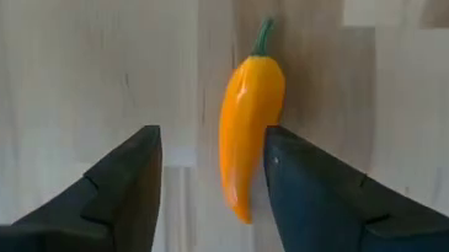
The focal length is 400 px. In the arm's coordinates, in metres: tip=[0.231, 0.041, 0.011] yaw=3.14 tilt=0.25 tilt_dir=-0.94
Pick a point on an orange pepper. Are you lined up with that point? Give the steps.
Orange pepper: pixel (250, 134)
Where the gripper would land: (220, 133)
Gap right in the picture ≈ 0.009 m
Gap up in the picture ≈ 0.000 m
Picture right, in the arm's axes = (cos(yaw), sin(yaw)) = (cos(3.14), sin(3.14)) = (-1.000, 0.002)
Picture up, in the arm's axes = (-sin(yaw), cos(yaw)) = (-0.002, -1.000)
Move = gap right * picture right + gap up * picture up = 0.009 * (-1.000, 0.002) + 0.000 * (-0.002, -1.000) = (-0.009, 0.000) m
New position = tip + move = (0.231, 0.041) + (-0.009, 0.000) = (0.222, 0.041) m
Length of the move = sqrt((-0.009)^2 + 0.000^2) = 0.009 m
Lined up (within 0.02 m)? 0.009 < 0.02, so yes
